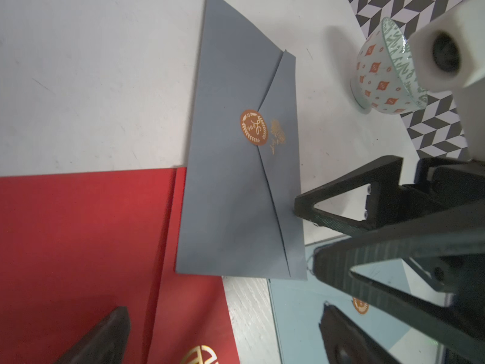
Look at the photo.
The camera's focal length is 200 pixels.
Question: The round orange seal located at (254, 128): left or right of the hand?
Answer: right

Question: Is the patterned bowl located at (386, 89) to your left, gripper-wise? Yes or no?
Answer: no

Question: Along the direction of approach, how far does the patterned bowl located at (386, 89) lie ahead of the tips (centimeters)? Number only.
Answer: 21.7

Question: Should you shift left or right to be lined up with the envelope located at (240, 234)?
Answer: right

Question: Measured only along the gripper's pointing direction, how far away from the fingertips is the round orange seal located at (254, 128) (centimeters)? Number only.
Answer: 11.8

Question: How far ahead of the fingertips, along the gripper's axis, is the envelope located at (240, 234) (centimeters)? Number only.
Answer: 5.6

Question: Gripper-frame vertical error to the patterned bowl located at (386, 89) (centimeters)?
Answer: up: 8.5

